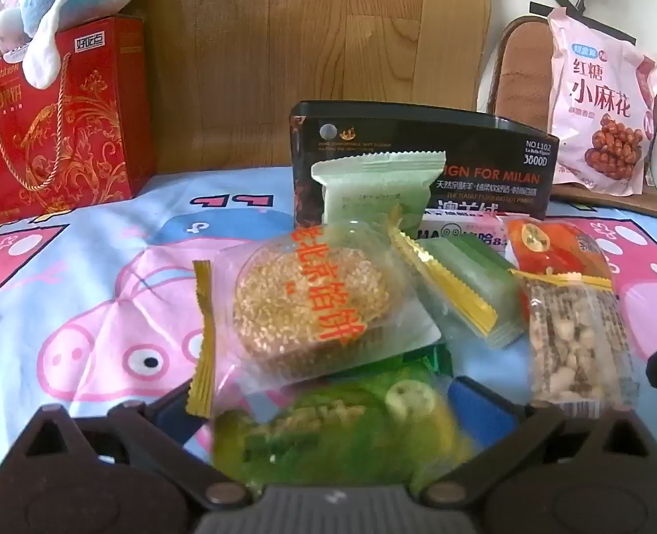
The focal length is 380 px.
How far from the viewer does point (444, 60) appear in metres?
0.403

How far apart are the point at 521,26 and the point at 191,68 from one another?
1.393 feet

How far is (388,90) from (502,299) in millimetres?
345

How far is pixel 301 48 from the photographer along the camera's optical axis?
382mm

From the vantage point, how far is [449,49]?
1.293 ft

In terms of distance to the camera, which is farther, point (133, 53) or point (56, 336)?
point (133, 53)

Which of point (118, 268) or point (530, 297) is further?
point (118, 268)

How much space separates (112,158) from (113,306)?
0.680ft

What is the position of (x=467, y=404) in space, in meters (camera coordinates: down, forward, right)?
(0.044, 0.110, 0.045)

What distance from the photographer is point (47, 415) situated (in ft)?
0.227

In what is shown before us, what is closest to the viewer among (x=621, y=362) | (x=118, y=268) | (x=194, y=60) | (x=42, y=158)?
(x=621, y=362)

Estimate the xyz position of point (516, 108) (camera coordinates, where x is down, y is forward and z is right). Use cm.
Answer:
(-22.0, 43.1, 25.2)

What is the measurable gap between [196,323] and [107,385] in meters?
0.057

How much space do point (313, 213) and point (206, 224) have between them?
8.5cm

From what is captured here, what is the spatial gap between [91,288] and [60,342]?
4.9 cm

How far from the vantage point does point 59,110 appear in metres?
0.276

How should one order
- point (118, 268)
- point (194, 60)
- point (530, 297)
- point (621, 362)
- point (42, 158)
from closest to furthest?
point (621, 362)
point (530, 297)
point (118, 268)
point (42, 158)
point (194, 60)

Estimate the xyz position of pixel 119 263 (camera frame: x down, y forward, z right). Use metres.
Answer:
(-0.005, 0.229, -0.144)

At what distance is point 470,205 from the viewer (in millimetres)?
262

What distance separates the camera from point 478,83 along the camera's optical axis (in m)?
0.427

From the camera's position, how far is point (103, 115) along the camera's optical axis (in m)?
0.294

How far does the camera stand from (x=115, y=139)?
310 millimetres
